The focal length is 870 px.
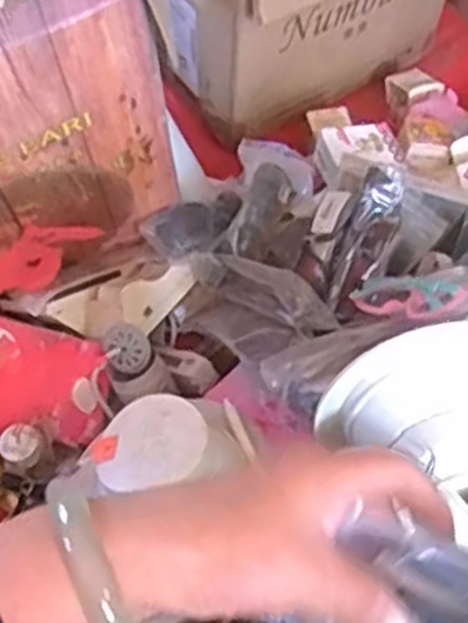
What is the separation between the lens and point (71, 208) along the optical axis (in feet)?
2.67

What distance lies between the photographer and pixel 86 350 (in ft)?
2.84

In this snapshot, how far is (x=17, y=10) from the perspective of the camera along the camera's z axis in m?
0.57

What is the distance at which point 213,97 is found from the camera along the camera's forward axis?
1.07 m

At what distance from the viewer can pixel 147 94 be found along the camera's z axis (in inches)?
28.90

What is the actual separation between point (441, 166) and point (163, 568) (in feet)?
2.58

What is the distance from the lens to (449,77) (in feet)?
4.09

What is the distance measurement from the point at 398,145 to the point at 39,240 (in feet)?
1.37

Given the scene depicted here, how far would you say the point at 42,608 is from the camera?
0.994ft

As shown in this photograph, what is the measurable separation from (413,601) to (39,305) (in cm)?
59.3

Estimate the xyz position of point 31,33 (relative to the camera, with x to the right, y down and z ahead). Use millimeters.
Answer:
(-138, -190, 600)

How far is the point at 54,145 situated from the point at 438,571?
50.6cm

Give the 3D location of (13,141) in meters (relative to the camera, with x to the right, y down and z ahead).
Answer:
(-0.173, -0.134, 0.692)

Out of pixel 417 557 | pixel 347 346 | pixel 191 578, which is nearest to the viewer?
pixel 191 578

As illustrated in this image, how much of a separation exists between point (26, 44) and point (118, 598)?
16.77 inches

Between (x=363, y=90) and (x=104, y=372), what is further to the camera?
(x=363, y=90)

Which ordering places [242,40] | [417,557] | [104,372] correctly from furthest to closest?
[242,40] → [104,372] → [417,557]

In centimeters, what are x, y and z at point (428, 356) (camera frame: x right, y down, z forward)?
(14.6, 3.4, 64.6)

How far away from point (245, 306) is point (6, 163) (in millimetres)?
269

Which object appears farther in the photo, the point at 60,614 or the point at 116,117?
the point at 116,117

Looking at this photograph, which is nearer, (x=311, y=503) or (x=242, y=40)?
(x=311, y=503)

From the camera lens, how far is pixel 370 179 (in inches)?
31.94

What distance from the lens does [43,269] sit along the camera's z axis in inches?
34.74
